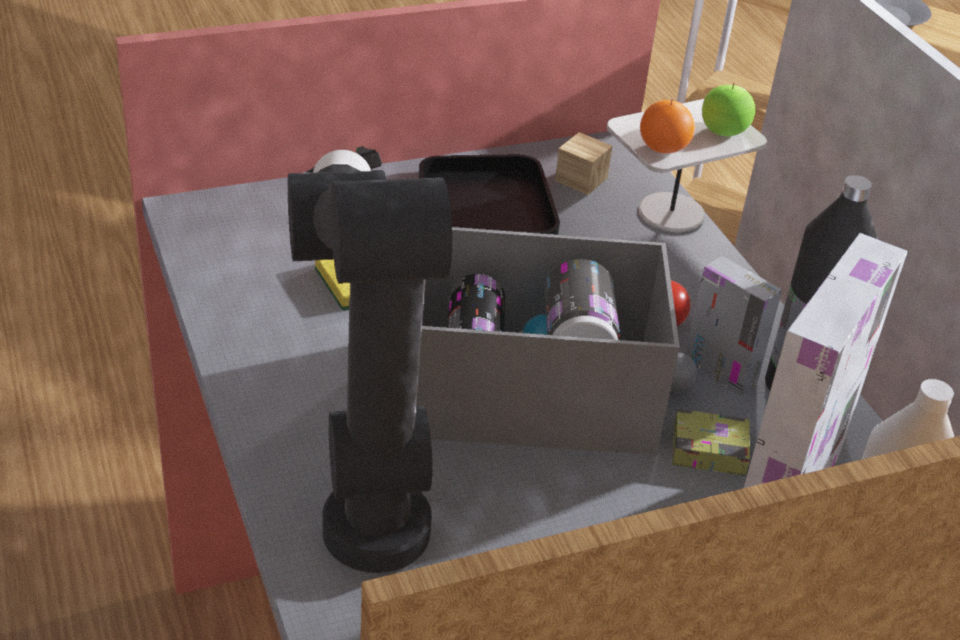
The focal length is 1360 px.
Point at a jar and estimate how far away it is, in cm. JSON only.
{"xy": [581, 301], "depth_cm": 158.7}
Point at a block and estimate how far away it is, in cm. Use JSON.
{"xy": [583, 163], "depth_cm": 203.6}
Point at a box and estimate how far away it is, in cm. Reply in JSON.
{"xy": [732, 324], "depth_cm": 168.7}
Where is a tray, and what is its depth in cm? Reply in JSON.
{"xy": [496, 192], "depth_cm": 204.5}
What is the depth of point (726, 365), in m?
1.725
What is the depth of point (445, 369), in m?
1.560
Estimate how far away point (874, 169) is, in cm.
208.0
